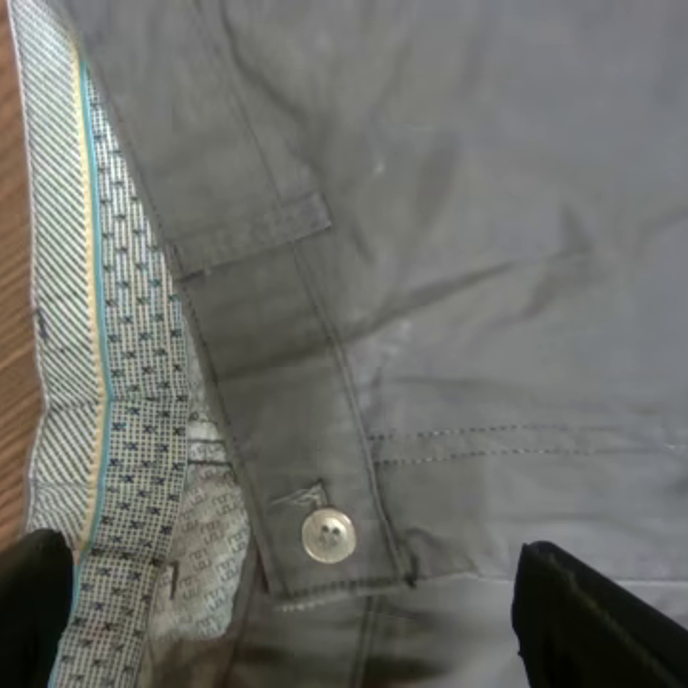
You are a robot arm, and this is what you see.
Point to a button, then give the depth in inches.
329,536, 7 inches
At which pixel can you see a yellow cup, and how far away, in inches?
No yellow cup visible
